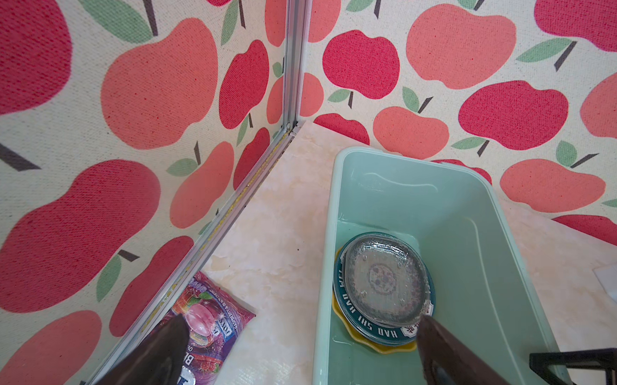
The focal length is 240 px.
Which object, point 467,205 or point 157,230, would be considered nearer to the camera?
point 157,230

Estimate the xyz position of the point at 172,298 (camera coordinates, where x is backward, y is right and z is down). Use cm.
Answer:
(-42.6, -25.0, 18.2)

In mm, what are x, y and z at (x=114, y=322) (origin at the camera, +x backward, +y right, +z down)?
(-374, -315, 196)

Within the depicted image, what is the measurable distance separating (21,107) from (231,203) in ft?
1.352

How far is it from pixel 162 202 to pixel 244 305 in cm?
21.5

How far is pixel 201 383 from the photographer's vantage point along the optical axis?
0.337 metres

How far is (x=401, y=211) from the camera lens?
481 millimetres

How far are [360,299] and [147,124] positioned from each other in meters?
0.403

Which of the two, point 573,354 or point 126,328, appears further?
point 126,328

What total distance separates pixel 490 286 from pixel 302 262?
30.1 centimetres

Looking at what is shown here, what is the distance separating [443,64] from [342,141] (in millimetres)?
287

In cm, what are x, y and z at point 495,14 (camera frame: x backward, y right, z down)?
(-42.9, 33.1, -29.5)

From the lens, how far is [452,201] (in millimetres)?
434

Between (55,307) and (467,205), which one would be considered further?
(467,205)

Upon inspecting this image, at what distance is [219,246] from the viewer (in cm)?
47.2

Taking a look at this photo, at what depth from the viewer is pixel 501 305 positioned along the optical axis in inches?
12.80

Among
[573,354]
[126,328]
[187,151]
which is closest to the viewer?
[573,354]

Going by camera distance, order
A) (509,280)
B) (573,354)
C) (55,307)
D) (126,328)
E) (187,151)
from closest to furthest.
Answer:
(573,354), (55,307), (509,280), (187,151), (126,328)

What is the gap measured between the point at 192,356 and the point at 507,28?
0.735m

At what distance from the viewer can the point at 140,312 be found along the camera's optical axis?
0.430 metres

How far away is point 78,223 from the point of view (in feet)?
0.848

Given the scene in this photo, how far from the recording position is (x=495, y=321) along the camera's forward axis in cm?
32.7

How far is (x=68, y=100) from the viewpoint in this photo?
0.207 meters
